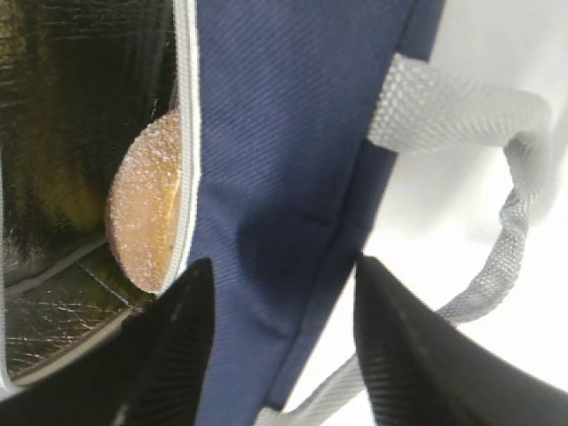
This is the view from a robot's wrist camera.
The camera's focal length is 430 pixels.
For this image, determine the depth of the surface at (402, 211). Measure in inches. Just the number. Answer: 10.3
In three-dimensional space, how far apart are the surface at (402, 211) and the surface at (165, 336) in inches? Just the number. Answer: 8.1
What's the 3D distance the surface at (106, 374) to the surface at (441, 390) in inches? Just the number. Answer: 2.0
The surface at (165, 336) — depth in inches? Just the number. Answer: 3.1
